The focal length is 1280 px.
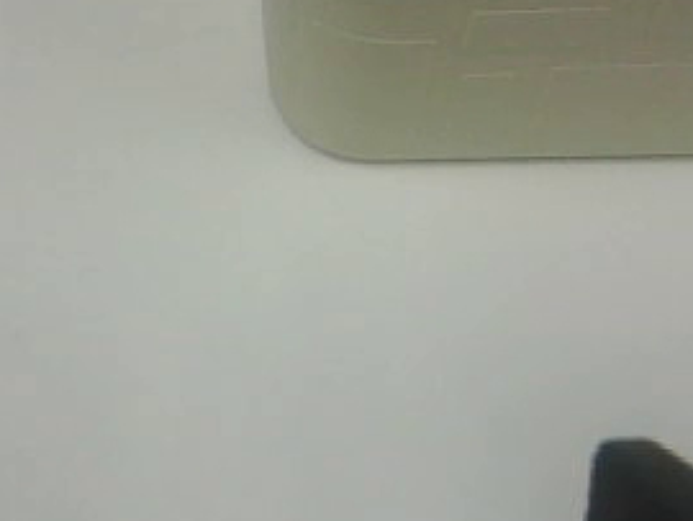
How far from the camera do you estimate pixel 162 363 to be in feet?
1.175

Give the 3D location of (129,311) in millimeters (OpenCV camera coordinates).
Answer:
(-62, 15, 364)

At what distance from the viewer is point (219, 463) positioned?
345 millimetres

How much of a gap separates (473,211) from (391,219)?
25 millimetres

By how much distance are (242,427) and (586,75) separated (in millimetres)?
134

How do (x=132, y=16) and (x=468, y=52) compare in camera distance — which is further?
(x=132, y=16)

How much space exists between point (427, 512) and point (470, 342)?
0.053 meters

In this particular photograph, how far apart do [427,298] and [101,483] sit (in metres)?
0.109

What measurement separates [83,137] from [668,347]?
0.184 meters

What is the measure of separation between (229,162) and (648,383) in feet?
0.450

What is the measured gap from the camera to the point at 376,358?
1.206 ft

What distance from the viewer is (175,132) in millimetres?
399

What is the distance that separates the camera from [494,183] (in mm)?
403

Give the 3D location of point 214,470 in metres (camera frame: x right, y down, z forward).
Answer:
(-0.035, 0.056, 0.344)

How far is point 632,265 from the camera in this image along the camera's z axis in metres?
0.393

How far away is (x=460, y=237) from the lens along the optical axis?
1.284 ft

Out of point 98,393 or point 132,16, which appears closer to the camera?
point 98,393

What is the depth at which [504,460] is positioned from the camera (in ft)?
1.168

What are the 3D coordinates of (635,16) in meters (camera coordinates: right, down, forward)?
(0.072, -0.062, 0.333)

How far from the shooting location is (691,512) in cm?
10.6
